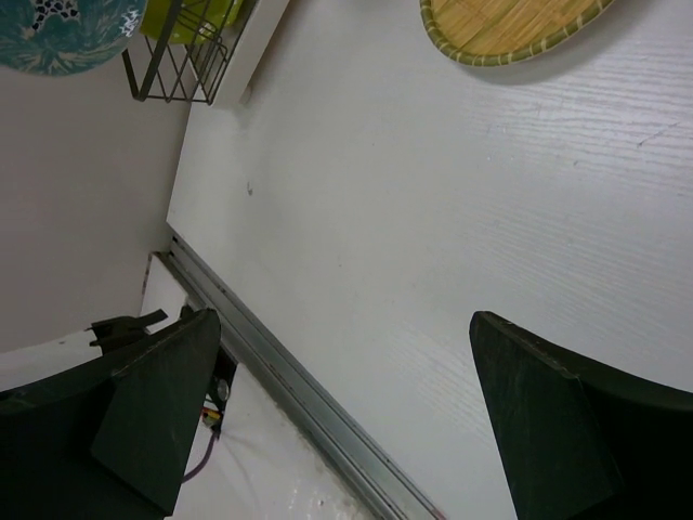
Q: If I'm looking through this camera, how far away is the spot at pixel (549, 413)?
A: 9.0 cm.
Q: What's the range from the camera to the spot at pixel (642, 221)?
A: 23.8 cm.
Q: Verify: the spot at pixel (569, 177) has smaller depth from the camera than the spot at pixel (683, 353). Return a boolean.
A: False
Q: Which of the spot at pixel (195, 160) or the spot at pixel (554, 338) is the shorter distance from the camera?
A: The spot at pixel (554, 338).
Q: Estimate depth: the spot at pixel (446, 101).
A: 34.5 cm.
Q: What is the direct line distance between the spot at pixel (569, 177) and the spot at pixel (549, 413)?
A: 22.2 cm.
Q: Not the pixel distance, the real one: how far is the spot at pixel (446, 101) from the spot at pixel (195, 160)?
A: 50.2 cm.
